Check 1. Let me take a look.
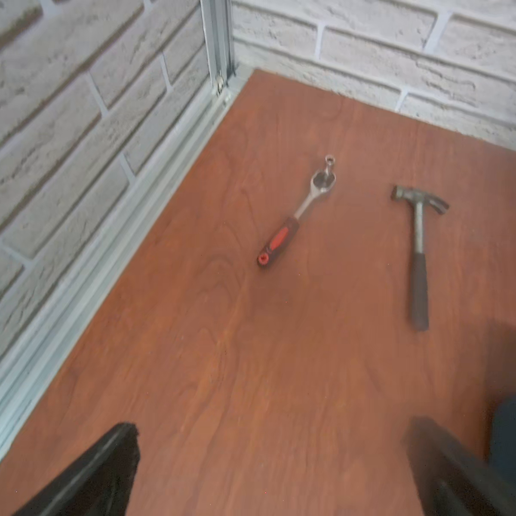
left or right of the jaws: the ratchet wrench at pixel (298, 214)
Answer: right
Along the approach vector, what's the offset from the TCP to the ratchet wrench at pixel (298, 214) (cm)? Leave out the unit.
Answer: 27
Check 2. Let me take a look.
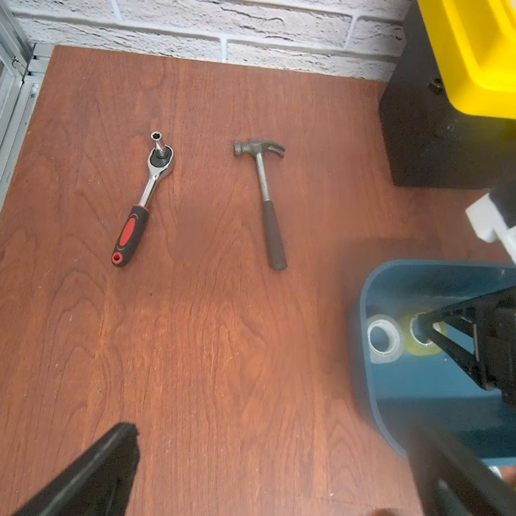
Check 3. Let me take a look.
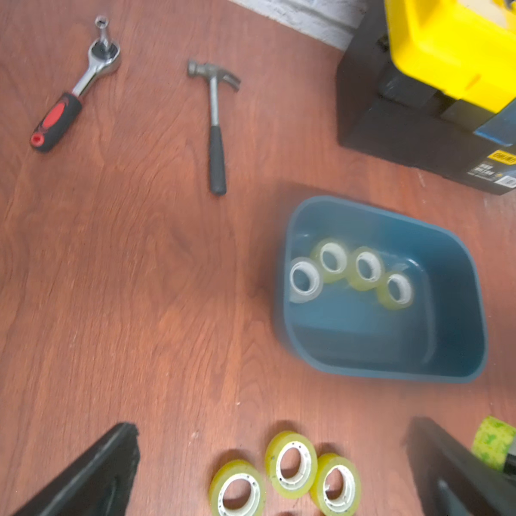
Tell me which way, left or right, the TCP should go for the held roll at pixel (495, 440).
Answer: right
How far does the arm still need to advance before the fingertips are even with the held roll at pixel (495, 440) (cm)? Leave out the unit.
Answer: 6
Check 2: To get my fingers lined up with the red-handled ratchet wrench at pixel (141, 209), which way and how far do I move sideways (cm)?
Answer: 15 left
